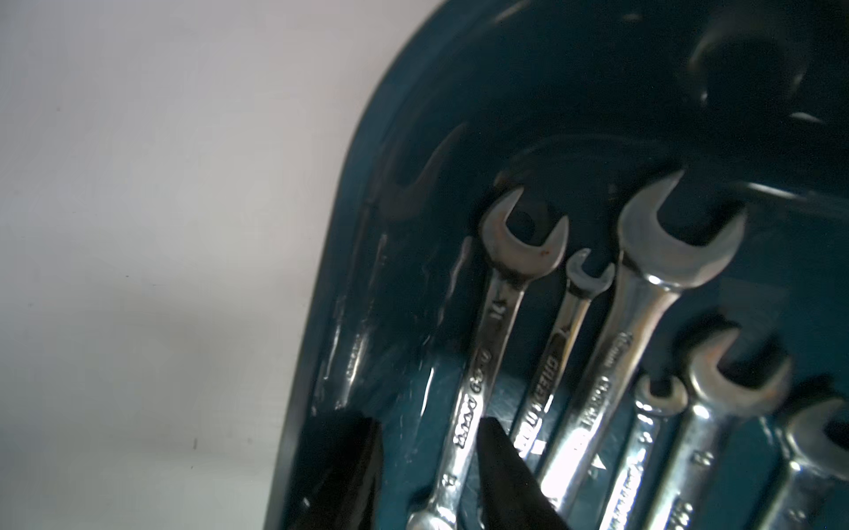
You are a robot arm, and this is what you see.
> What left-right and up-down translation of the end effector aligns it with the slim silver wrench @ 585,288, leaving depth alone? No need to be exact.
Right 55 mm, then up 35 mm.
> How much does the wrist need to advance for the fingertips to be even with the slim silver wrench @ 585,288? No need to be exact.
26 mm.
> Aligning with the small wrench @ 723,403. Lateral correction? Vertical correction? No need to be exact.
Right 96 mm, then up 8 mm.
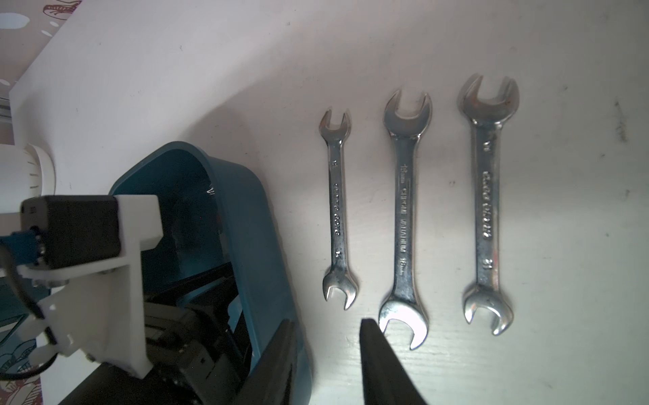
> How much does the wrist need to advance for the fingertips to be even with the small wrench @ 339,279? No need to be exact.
77 mm.
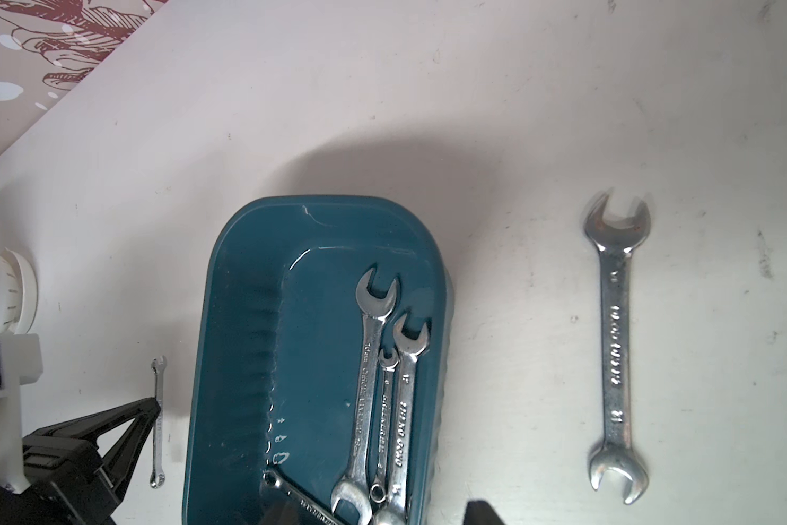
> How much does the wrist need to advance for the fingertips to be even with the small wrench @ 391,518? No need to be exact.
96 mm.
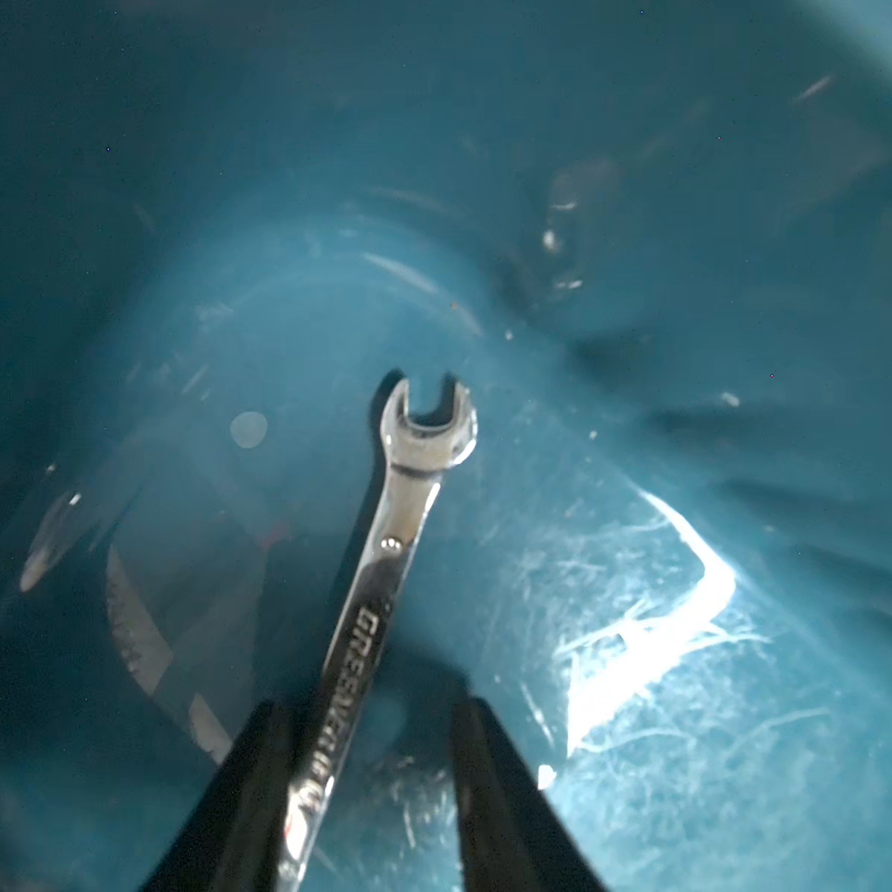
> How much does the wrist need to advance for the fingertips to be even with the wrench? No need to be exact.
13 mm.
